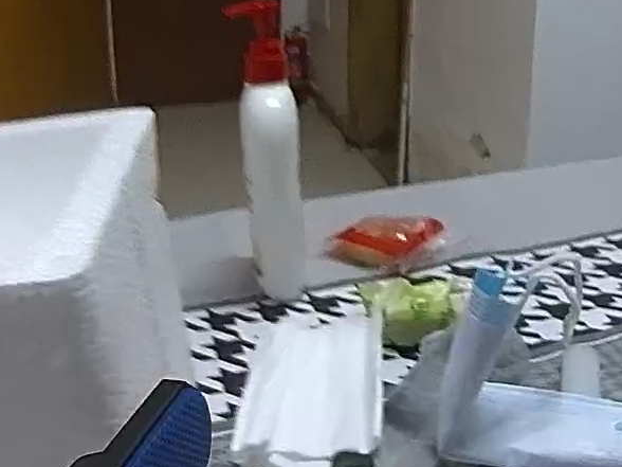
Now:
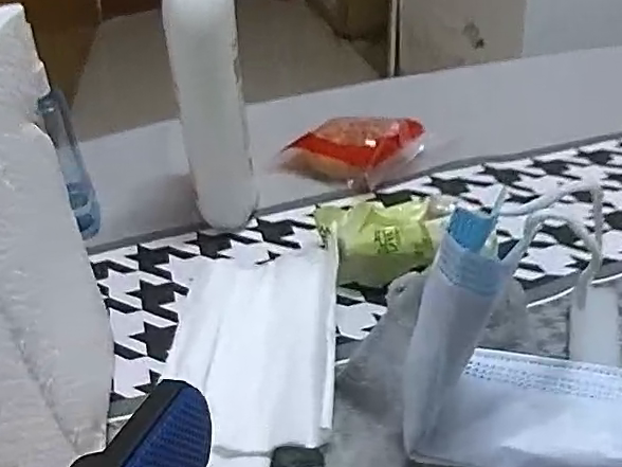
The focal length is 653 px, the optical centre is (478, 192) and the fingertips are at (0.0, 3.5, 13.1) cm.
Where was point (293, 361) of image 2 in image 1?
[348, 394]
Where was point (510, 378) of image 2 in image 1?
[515, 402]
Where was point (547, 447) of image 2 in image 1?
[543, 448]
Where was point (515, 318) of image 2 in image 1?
[519, 362]
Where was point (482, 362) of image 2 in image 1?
[494, 392]
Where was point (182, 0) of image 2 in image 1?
[258, 113]
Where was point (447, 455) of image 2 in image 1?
[469, 454]
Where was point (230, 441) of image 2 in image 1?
[298, 449]
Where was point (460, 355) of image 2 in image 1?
[479, 379]
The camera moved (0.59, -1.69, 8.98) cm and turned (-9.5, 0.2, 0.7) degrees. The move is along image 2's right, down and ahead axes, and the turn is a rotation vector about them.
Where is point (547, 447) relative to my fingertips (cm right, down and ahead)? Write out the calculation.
Match in image 1: (543, 448)
Lens distortion: noticeable, but triangulation still works here
Corrected for the turn = (543, 448) rotated by (9.5, -0.2, -0.7) degrees = (540, 329)
Parallax in y = 329 - 447 = -118 px
Pixels from centre = 329 - 192 = 137 px
Depth = (focal length * move down - pixels from centre * move ahead) / parallax = (653 * (-1.69) - 137 * 8.98) / (-118) = (-1103.57 - 1230.26) / (-118) = -2333.83 / (-118) = 19.8 cm
Right of the camera: about 2.2 cm
Down from the camera: about 8.2 cm
Offset = (right, down, depth) - fingertips = (2.2, 8.2, 19.8) - (0.0, 3.5, 13.1) = (2.2, 4.7, 6.7) cm
Between the fingers? no
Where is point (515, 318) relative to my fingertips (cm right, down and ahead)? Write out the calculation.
Match in image 1: (519, 362)
Lens distortion: small
Corrected for the turn = (519, 362) rotated by (9.5, -0.2, -0.7) degrees = (517, 250)
Parallax in y = 250 - 318 = -68 px
Pixels from centre = 250 - 192 = 58 px
Depth = (focal length * move down - pixels from centre * move ahead) / parallax = (653 * (-1.69) - 58 * 8.98) / (-68) = (-1103.57 - 520.84) / (-68) = -1624.41 / (-68) = 23.9 cm
Right of the camera = (x - centre x) * depth / focal length = (515 - 478) * 23.9 / 653 = 1.4 cm
Down from the camera = (y - centre y) * depth / focal length = (318 - 192) * 23.9 / 653 = 4.6 cm
Offset = (right, down, depth) - fingertips = (1.4, 4.6, 23.9) - (0.0, 3.5, 13.1) = (1.4, 1.1, 10.8) cm
Between the fingers? no
